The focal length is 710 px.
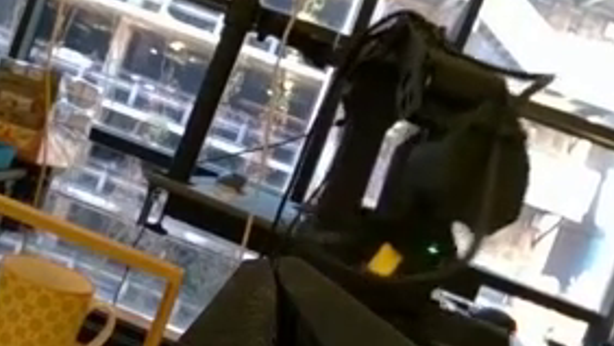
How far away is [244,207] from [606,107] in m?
2.53

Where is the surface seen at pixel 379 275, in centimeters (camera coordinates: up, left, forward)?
(-7.0, -4.8, 49.8)

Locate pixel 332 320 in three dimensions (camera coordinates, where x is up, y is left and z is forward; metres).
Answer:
(-0.017, -0.003, 0.083)

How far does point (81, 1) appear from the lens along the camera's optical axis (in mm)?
3185

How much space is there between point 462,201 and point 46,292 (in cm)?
33.2

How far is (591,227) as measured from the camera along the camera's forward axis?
341.9 cm

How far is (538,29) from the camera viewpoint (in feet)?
10.96

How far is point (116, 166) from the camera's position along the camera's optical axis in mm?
3243

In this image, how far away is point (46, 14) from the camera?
10.394 feet

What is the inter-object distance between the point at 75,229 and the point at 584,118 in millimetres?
3188

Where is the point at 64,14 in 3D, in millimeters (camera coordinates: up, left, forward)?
(750, 1146, 3183)

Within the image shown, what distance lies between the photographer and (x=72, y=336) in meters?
0.58

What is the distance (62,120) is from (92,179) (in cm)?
105.7

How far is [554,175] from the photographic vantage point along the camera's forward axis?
3.40m

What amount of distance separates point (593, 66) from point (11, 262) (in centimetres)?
321.1

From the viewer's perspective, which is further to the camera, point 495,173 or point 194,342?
point 495,173

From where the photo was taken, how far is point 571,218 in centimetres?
341.6

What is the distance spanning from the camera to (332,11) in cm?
328.2

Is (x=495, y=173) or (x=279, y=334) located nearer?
(x=279, y=334)

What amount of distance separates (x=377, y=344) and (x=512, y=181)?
0.41 metres
